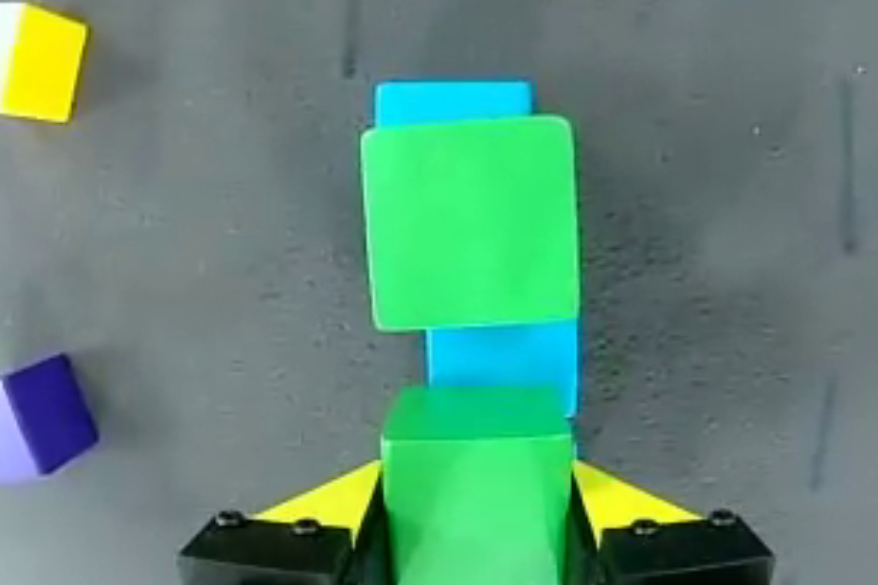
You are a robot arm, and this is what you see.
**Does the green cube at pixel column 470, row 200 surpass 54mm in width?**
No.

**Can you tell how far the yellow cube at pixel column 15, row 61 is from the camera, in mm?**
Around 113mm.

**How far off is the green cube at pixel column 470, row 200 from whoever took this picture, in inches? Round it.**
Around 3in.

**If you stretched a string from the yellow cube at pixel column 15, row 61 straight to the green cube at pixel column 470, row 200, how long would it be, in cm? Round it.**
Around 13cm.

